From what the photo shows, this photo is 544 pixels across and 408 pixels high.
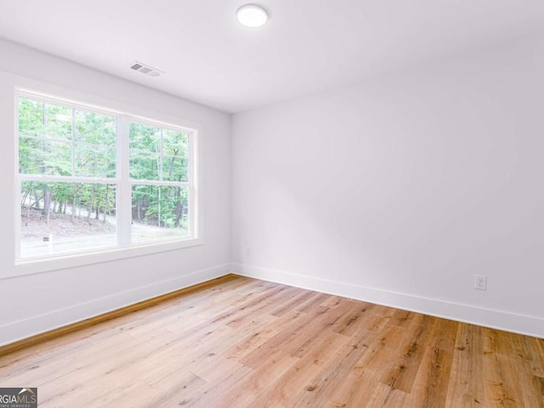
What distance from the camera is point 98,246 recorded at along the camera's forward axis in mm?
3086

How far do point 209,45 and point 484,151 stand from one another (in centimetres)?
265

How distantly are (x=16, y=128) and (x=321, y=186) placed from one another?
3043 mm

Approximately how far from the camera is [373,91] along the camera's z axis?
3151 millimetres

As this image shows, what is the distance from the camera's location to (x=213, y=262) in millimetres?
4253

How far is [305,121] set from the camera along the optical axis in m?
3.70

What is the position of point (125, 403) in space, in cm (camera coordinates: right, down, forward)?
(-84, 115, 166)

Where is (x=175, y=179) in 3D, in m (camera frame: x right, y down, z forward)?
(-1.29, -0.33, 3.86)

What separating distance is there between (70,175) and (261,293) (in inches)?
95.0

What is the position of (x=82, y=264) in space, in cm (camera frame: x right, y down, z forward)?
(-185, 59, 284)

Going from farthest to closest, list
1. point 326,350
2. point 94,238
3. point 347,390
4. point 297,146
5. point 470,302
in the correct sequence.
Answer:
point 297,146 → point 94,238 → point 470,302 → point 326,350 → point 347,390

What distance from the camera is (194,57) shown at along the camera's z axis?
272cm

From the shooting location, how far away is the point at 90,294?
290cm

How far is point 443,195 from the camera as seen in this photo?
107 inches

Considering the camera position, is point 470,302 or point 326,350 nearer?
point 326,350

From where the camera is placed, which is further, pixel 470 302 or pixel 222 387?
pixel 470 302

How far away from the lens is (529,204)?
2.33 m

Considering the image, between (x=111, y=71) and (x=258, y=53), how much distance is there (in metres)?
1.59

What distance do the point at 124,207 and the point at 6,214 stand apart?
1002 millimetres

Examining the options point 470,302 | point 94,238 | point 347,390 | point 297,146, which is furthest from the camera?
point 297,146

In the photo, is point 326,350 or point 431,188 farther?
point 431,188

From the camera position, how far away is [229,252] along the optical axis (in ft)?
14.9

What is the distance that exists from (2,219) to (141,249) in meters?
1.24
